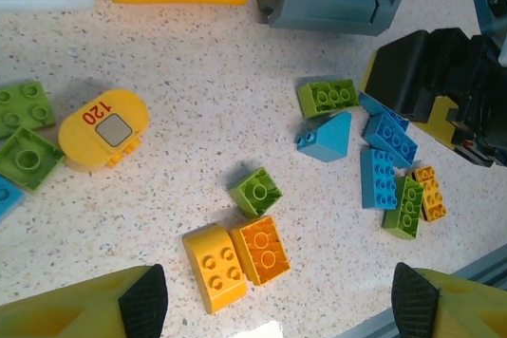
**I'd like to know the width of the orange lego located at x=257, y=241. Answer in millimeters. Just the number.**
35

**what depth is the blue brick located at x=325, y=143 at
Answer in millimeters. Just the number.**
350

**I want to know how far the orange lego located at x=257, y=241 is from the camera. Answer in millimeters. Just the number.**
299

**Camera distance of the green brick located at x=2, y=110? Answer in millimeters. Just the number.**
239

